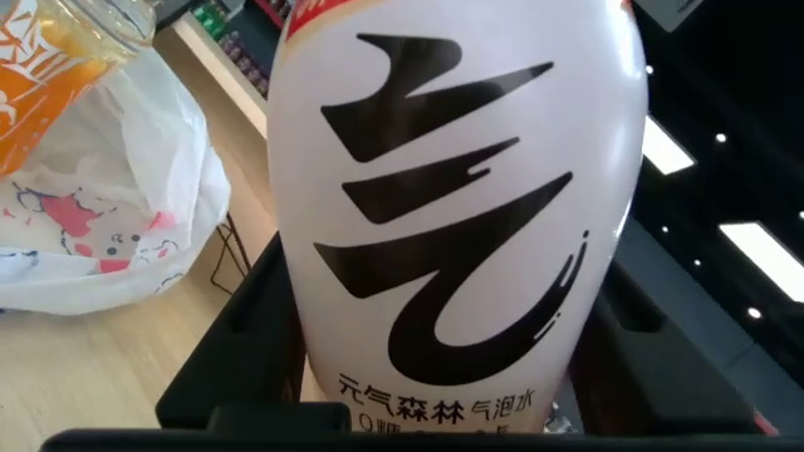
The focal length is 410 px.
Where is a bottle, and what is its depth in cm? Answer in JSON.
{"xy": [459, 106], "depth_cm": 5.8}
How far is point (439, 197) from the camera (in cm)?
6.2
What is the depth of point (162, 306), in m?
0.385
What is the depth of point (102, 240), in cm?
36.9
